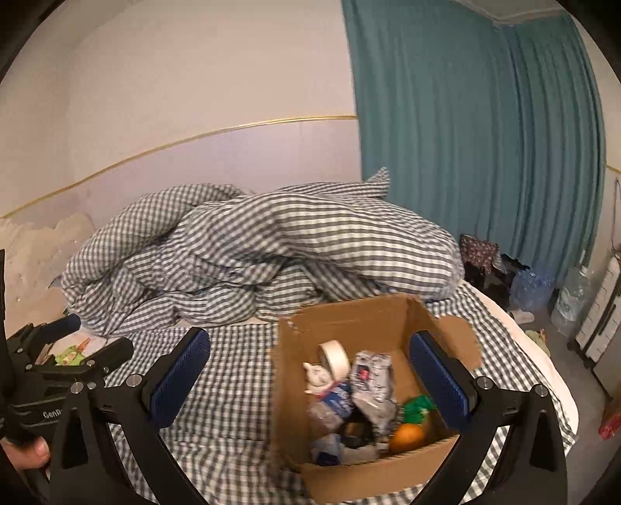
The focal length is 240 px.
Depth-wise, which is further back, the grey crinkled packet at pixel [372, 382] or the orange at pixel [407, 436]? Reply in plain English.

Comparing the grey crinkled packet at pixel [372, 382] with the orange at pixel [407, 436], the object at greater depth is the grey crinkled packet.

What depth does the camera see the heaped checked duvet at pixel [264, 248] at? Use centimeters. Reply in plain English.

The camera is separated from the heaped checked duvet at pixel [264, 248] by 52.9 cm.

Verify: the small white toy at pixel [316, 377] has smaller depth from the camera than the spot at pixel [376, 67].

Yes

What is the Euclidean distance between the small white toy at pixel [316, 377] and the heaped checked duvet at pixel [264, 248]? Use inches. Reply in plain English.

Straight-line distance, the small white toy at pixel [316, 377] to the heaped checked duvet at pixel [264, 248]: 11.6 in.

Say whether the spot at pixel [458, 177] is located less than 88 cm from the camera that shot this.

No

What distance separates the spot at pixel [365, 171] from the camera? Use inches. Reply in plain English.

Relative to the camera, the spot at pixel [365, 171] sits at a depth of 55.1 in.

